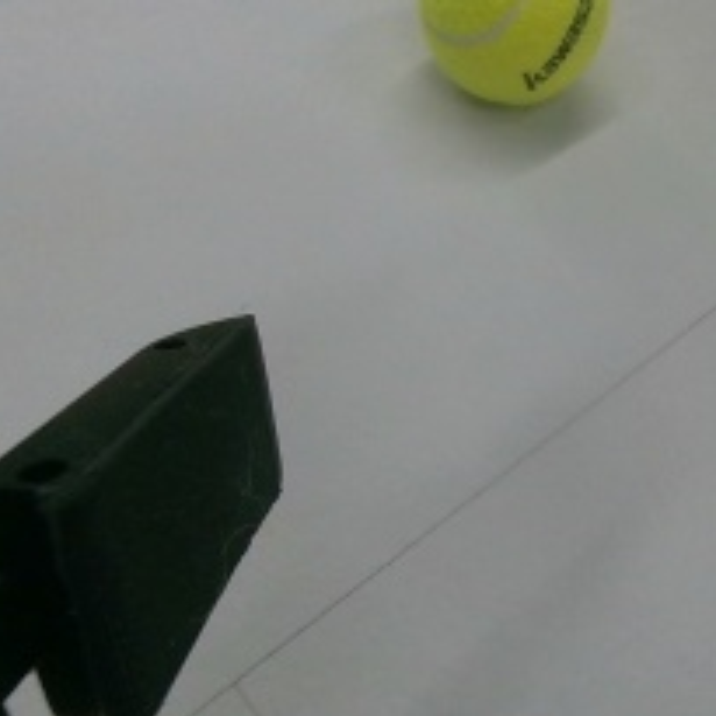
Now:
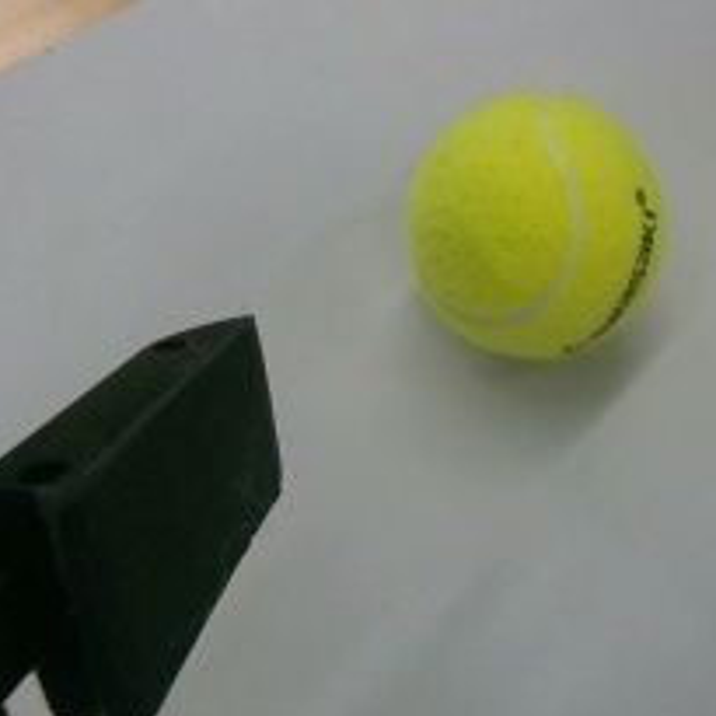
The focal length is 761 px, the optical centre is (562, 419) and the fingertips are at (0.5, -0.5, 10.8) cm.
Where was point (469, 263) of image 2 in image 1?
[447, 3]
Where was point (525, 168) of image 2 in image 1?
out of view
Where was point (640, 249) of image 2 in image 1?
[581, 0]
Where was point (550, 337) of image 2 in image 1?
[513, 58]
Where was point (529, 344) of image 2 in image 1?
[497, 64]
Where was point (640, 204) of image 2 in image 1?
out of view
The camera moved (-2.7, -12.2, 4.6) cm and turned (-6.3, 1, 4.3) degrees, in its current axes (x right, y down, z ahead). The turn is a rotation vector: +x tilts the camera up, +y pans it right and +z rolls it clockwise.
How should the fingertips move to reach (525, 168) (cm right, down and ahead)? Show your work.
Same point in image 1: out of view, so can't triangulate
Depth ≈ 16.6 cm
Right of the camera = (x − centre x) × depth / focal length = (525 − 562) × 16.6 / 761 = -0.8 cm
Down from the camera = (y − centre y) × depth / focal length = (168 − 419) × 16.6 / 761 = -5.5 cm
Offset = (right, down, depth) − fingertips = (-0.8, -5.5, 16.6) − (0.5, -0.5, 10.8) = (-1.3, -5.0, 5.8) cm
Between the fingers? no
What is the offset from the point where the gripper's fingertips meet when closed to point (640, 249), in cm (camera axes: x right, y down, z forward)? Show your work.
Same point in image 1: (581, 0)
Lens distortion: small
Corrected for the turn = (581, 0) rotated by (6.3, -1, -4.3) degrees = (532, -116)
Disparity in y = -116 − 249 = -365 px
Pixels from centre = -116 − 419 = -535 px
Depth = (focal length × move down − pixels from centre × move ahead) / disparity = (761 × (-12.2) − (-535) × 4.6) / (-365) = (-9284.2 − (-2461)) / (-365) = -6823.2 / (-365) = 18.7 cm
Right of the camera = (x − centre x) × depth / focal length = (640 − 562) × 18.7 / 761 = 1.9 cm
Down from the camera = (y − centre y) × depth / focal length = (249 − 419) × 18.7 / 761 = -4.2 cm
Offset = (right, down, depth) − fingertips = (1.9, -4.2, 18.7) − (0.5, -0.5, 10.8) = (1.4, -3.7, 7.9) cm
Between the fingers? no
